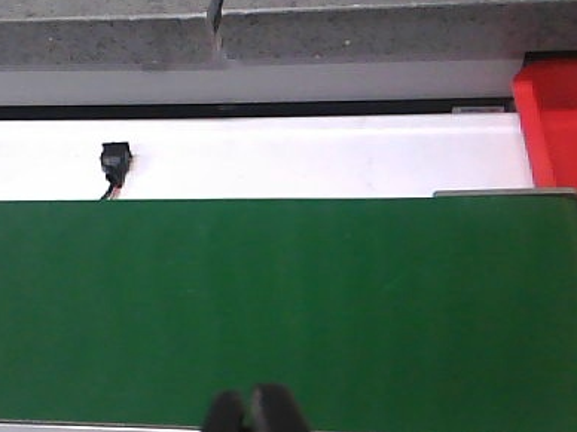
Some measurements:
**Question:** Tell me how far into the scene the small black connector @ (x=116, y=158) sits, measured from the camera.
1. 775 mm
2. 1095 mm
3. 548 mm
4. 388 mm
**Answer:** 3.

